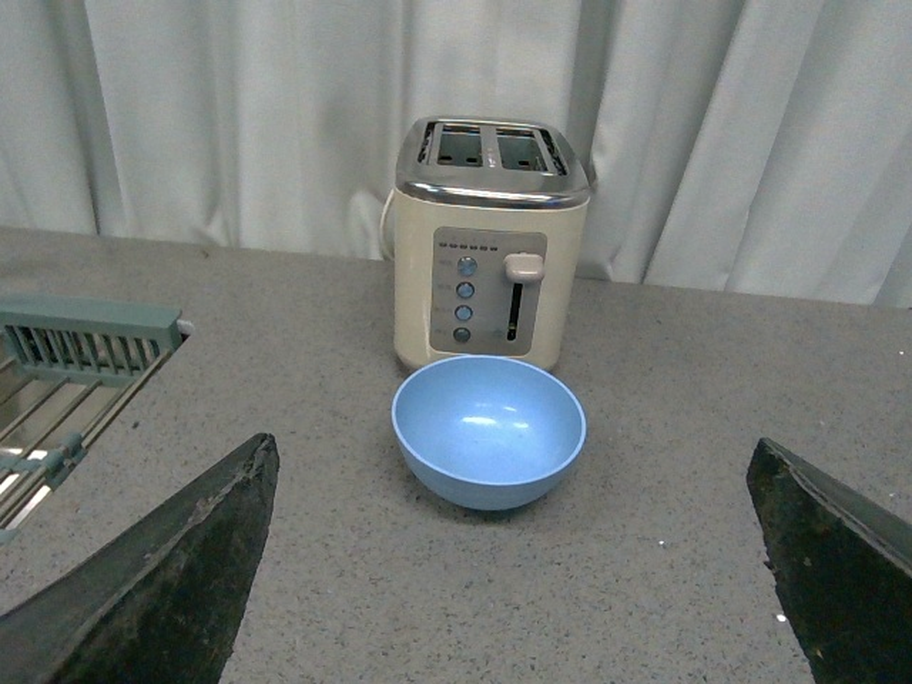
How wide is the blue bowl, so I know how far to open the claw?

Approximately 130 millimeters

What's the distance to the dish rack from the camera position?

Approximately 609 millimeters

